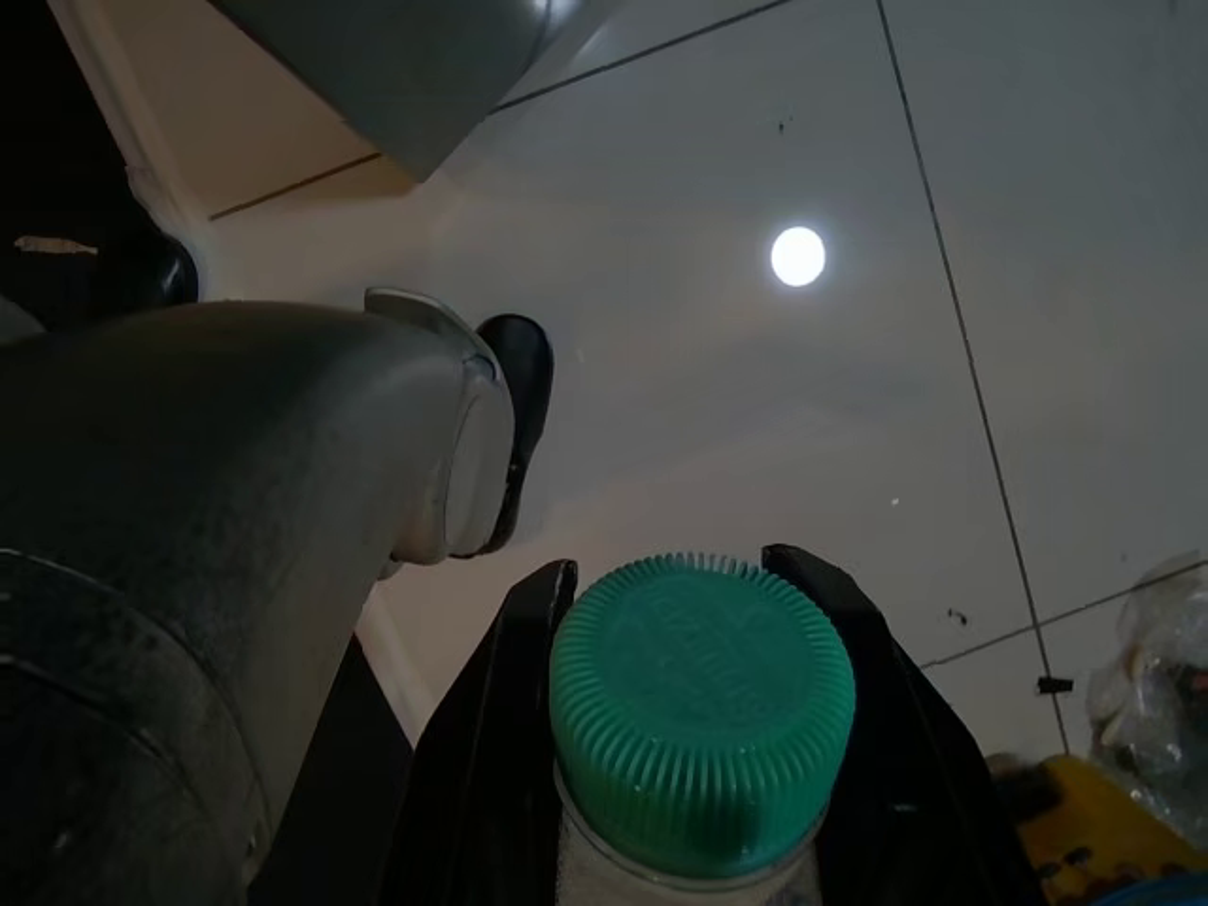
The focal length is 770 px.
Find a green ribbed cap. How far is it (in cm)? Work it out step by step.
Position in the image: (703, 687)
Edge pixels: (552, 716), (852, 716)
Span in the image = 852 - 552 = 300 px
Actual span: about 2.6 cm
Depth = focal length * actual span / span in the image = 770 * 2.6 / 300 = 6.7 cm
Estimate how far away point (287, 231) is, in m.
0.581
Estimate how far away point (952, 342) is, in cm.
63.3
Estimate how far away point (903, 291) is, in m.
0.622
